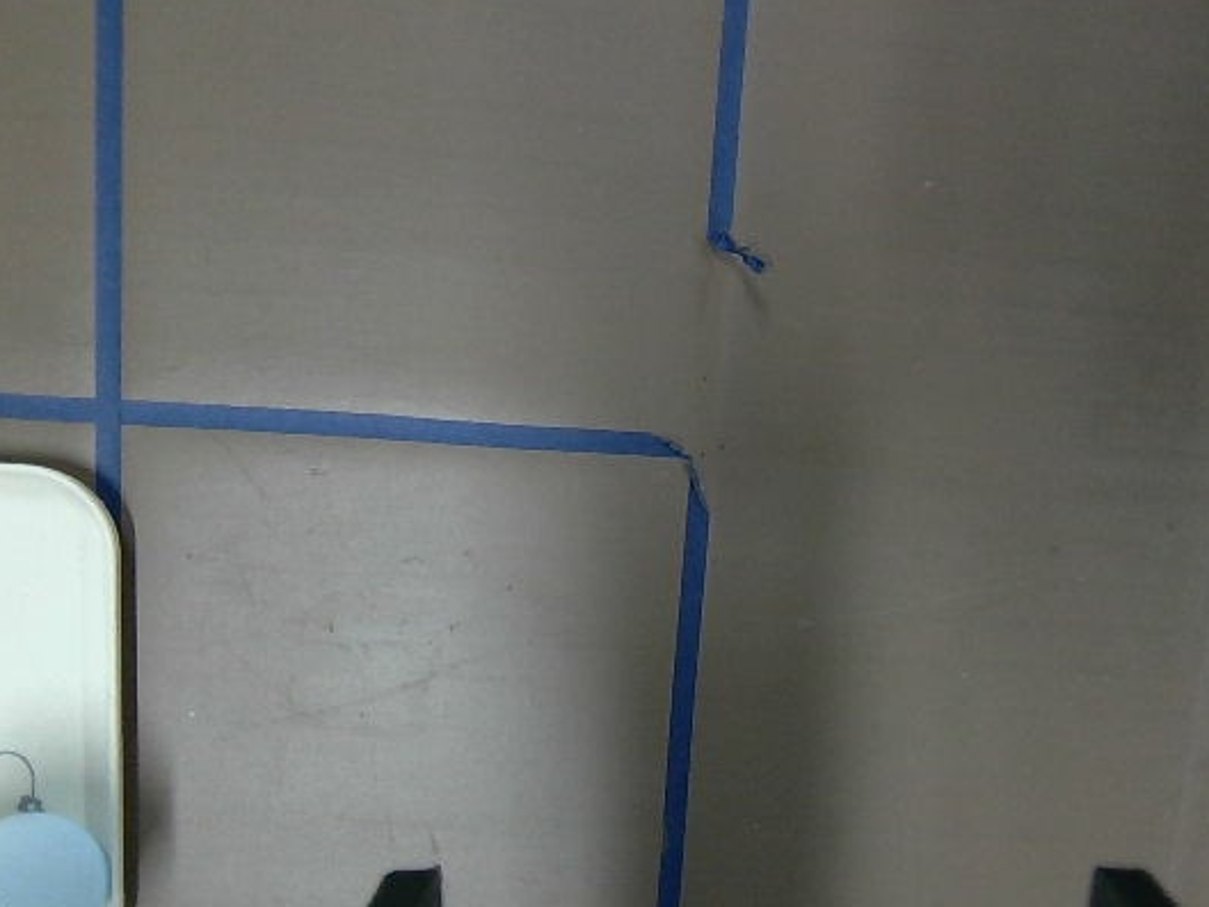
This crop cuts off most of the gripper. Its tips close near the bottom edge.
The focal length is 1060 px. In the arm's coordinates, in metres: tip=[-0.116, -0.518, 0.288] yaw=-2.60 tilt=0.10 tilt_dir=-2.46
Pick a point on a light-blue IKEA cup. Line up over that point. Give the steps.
Light-blue IKEA cup: pixel (30, 871)
Where the gripper would land: (657, 576)
Gap right in the image ≈ -0.242 m
Gap up in the image ≈ -0.096 m
Image right, in the arm's axes = (cos(yaw), sin(yaw)) = (cos(-2.60), sin(-2.60)) = (-0.857, -0.516)
Image up, in the arm's axes = (-sin(yaw), cos(yaw)) = (0.516, -0.857)
Move = gap right × image right + gap up × image up = -0.242 × (-0.857, -0.516) + (-0.096) × (0.516, -0.857) = (0.158, 0.207) m
New position = tip + move = (-0.116, -0.518) + (0.158, 0.207) = (0.042, -0.311) m
Length of the move = √(0.158² + 0.207²) = 0.260 m
Lined up to begin with (within 0.02 m)? 0.260 ≥ 0.02, so no
